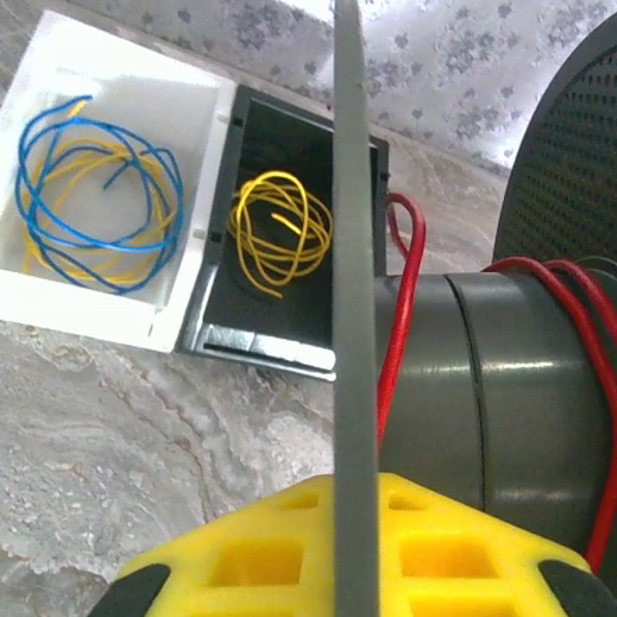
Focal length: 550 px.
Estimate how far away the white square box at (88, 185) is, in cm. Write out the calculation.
Physical size ≈ 18.4 cm
Opposite edges: (60, 330), (118, 38)
Apparent size = sqrt((118 - 60)^2 + (330 - 38)^2) = 298 px
Depth = focal length * physical size / apparent size = 550 * 18.4 / 298 = 34.0 cm
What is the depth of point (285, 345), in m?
0.36
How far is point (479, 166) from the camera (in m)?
0.58
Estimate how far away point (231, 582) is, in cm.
6.9
